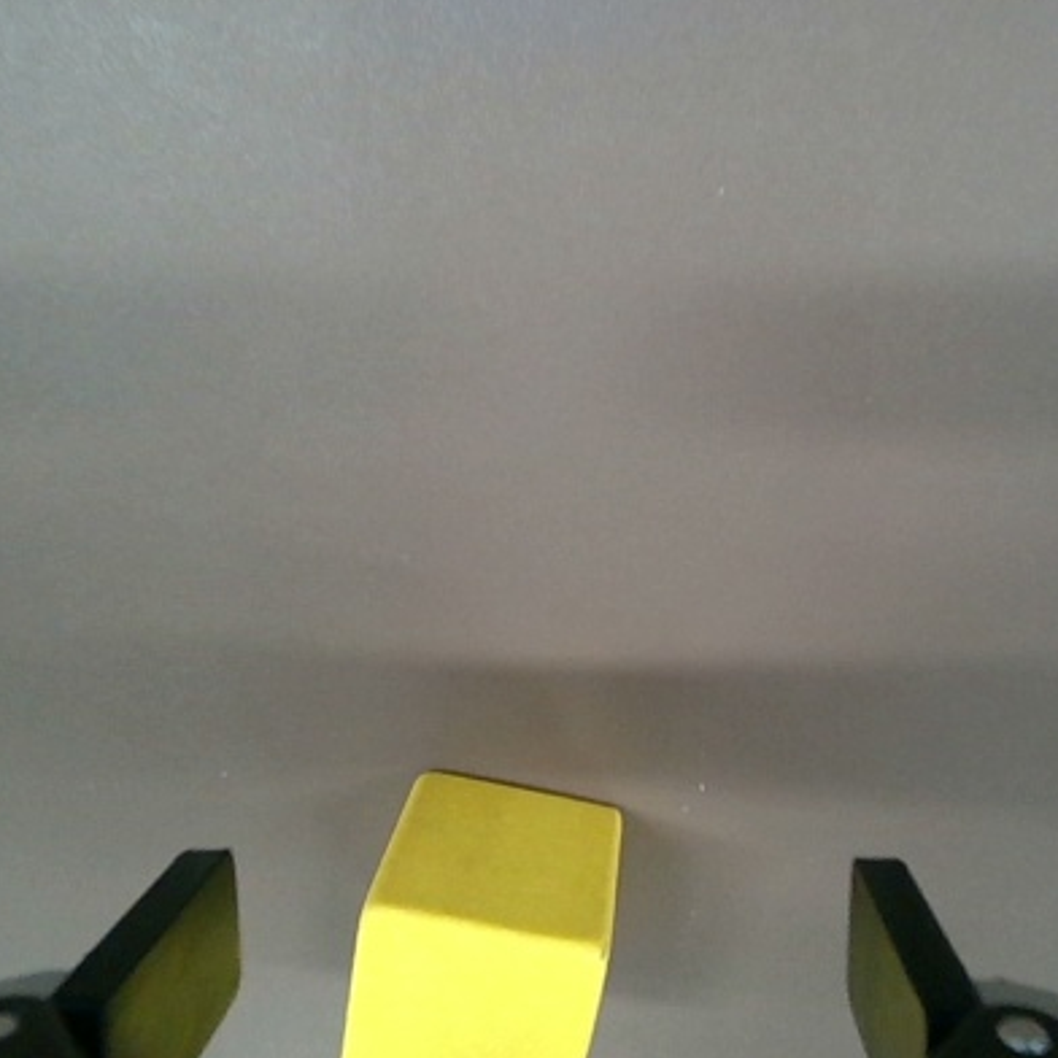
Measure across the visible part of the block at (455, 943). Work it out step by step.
Real size ≈ 5.0 cm
Edge pixels: (360, 925), (609, 973)
Size in the image = sqrt((609 - 360)^2 + (973 - 925)^2) = 254 px
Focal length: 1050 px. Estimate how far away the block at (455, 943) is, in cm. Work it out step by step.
Distance = focal length * real size / size in the image = 1050 * 5.0 / 254 = 20.7 cm
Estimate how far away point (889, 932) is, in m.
0.125
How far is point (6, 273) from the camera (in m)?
0.218
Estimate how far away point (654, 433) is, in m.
0.218
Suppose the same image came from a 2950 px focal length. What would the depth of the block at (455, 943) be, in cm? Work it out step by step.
Distance = focal length * real size / size in the image = 2950 * 5.0 / 254 = 58.1 cm
